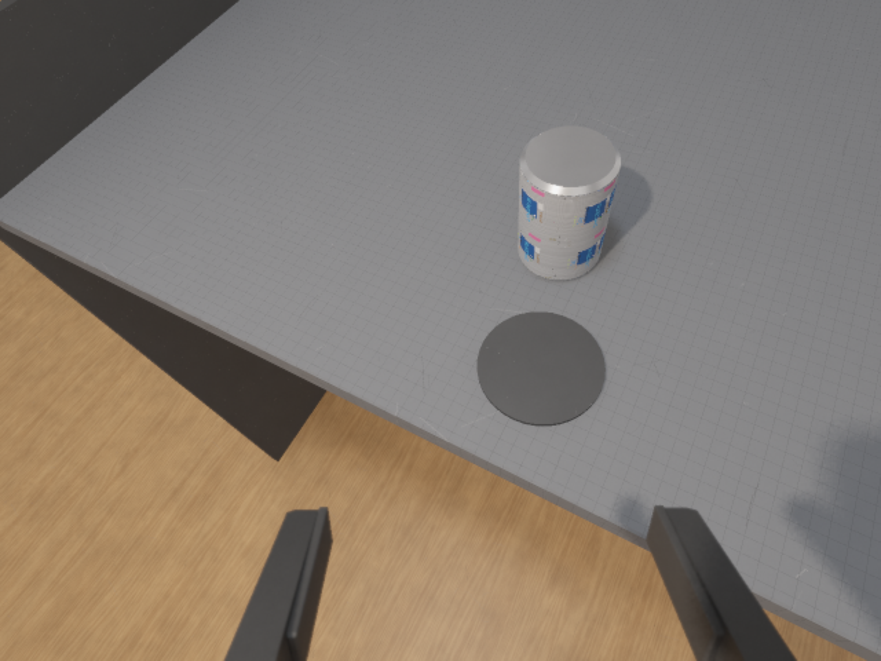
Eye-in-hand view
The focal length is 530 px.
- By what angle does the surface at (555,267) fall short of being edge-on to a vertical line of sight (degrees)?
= 0
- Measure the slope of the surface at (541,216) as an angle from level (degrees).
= 90
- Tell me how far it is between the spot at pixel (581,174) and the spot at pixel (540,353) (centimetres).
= 14.1
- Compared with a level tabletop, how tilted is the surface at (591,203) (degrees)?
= 90
